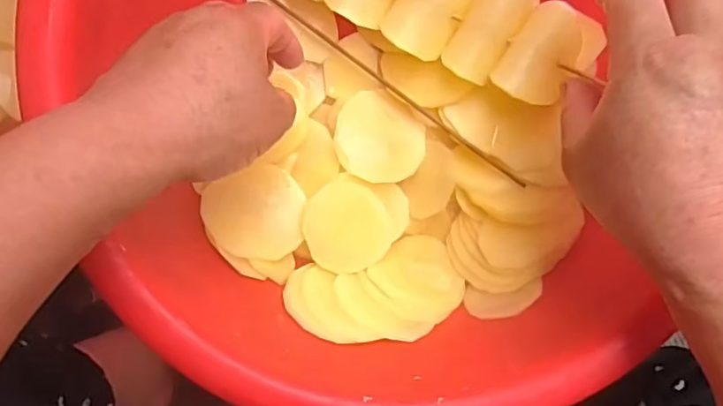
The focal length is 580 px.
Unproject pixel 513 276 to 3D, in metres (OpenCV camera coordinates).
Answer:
(0.094, 0.046, 0.362)

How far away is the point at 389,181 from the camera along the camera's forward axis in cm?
38.1

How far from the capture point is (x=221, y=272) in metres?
0.34

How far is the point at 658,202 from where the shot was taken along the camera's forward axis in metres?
0.23

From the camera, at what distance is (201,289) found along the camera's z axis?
0.32 m

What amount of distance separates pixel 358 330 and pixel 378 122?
0.437 ft

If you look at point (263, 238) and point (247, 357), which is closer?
point (247, 357)

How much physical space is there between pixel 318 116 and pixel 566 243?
17.7 centimetres

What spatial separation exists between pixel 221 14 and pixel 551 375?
0.781 feet

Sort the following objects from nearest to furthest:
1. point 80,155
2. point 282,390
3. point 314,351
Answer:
1. point 80,155
2. point 282,390
3. point 314,351

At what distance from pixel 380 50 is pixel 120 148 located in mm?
212

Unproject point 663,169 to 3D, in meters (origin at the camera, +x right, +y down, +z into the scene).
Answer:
(0.117, -0.013, 0.227)

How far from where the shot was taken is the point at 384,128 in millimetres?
379

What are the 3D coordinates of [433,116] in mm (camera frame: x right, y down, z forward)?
(46, -56, 374)

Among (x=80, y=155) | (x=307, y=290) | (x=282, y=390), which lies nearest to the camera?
(x=80, y=155)

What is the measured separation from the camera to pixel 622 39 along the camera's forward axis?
24.8 cm

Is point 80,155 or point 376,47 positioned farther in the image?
point 376,47

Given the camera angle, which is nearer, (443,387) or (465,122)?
(443,387)

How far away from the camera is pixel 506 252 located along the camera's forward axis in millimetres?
366

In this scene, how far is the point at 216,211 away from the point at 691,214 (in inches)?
10.04

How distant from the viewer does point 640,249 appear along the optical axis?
0.24 meters

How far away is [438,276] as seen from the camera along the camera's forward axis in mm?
376

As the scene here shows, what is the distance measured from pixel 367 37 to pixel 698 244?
9.39 inches
